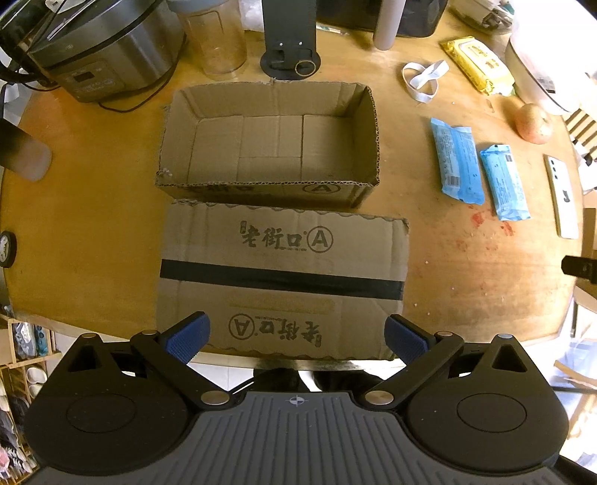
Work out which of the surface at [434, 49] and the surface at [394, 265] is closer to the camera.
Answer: The surface at [394, 265]
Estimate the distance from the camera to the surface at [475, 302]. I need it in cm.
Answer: 32.0 cm
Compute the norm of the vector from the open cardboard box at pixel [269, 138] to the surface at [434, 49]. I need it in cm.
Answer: 37.7 cm
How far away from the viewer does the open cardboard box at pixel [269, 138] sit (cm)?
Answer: 33.7 cm
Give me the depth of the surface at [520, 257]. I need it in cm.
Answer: 32.6 cm
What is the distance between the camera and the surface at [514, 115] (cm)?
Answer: 35.4 cm
